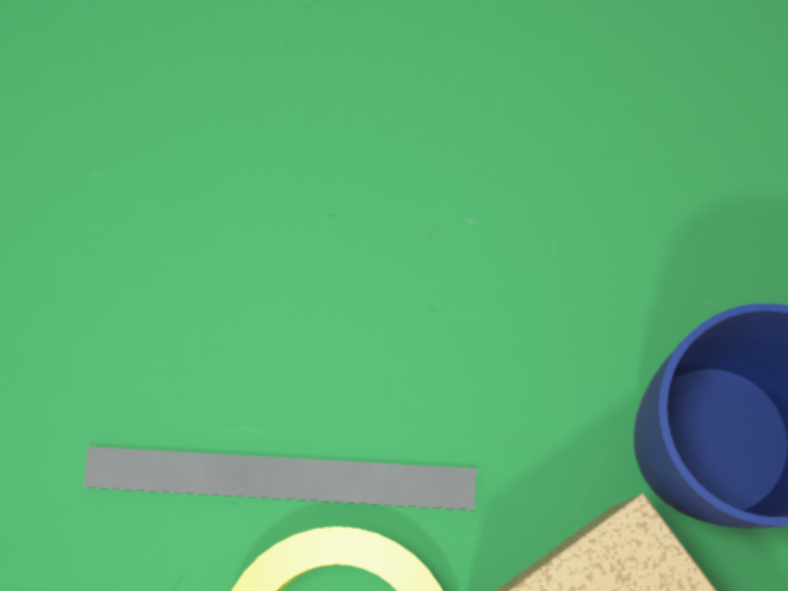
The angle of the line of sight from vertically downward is 13 deg.
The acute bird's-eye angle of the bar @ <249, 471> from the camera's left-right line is 3 deg.
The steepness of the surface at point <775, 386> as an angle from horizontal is 83 deg.
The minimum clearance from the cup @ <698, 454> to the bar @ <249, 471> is 75 millimetres.
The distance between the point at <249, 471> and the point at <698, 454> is 213 millimetres.
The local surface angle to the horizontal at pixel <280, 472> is 0 deg.
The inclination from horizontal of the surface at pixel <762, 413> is 0 deg.
